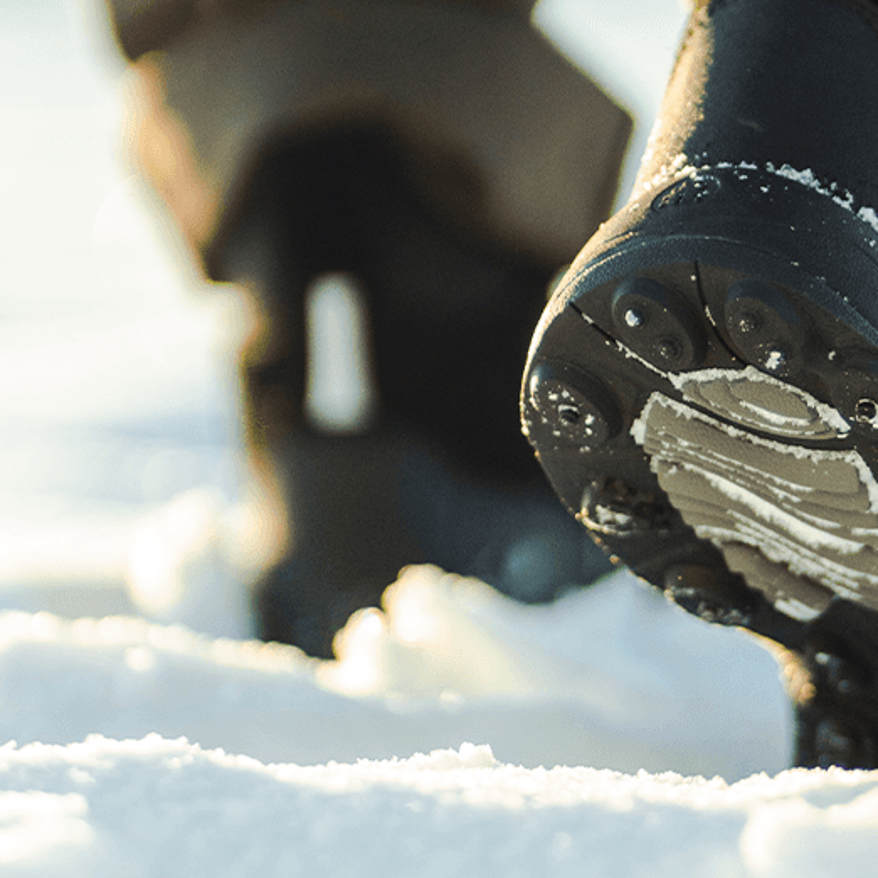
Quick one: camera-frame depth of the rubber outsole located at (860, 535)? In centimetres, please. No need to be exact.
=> Maybe 64 centimetres.
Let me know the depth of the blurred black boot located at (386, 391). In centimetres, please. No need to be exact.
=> Its depth is about 97 centimetres.
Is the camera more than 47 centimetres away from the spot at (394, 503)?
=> yes
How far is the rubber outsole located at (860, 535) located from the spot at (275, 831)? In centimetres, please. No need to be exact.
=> Around 16 centimetres, point to point.
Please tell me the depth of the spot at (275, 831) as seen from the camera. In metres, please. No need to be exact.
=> I'd say 0.56 metres.
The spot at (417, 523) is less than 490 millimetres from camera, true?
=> no
